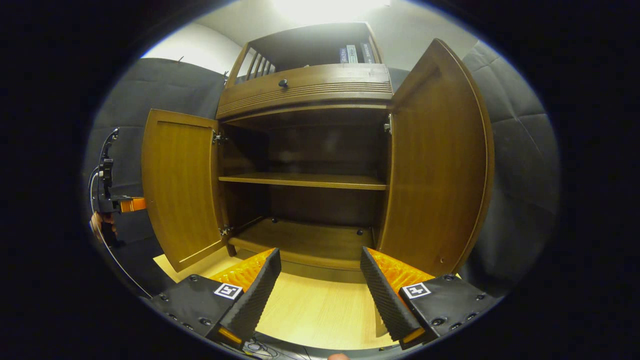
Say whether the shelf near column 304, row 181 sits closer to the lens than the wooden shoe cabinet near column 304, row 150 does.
yes

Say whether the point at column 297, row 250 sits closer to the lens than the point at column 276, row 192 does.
yes

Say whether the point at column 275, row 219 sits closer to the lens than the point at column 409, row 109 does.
no

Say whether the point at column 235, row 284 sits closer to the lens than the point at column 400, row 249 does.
yes

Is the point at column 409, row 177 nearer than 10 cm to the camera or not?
no

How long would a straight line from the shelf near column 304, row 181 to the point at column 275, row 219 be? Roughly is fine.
41 cm

